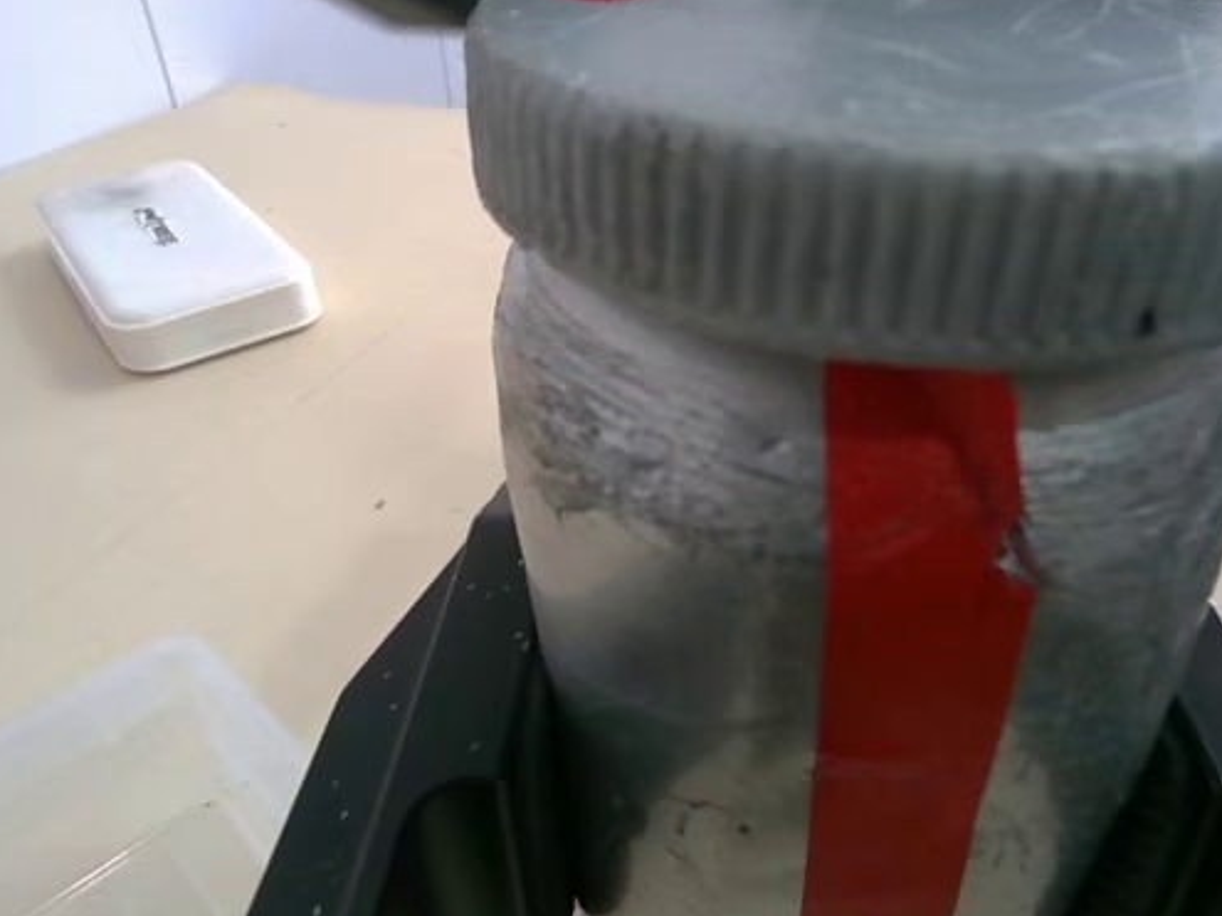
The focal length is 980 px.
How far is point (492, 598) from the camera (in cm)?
6.9
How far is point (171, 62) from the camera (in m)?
0.73
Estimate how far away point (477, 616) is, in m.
0.07
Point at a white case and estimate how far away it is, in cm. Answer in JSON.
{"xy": [183, 277], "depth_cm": 40.3}
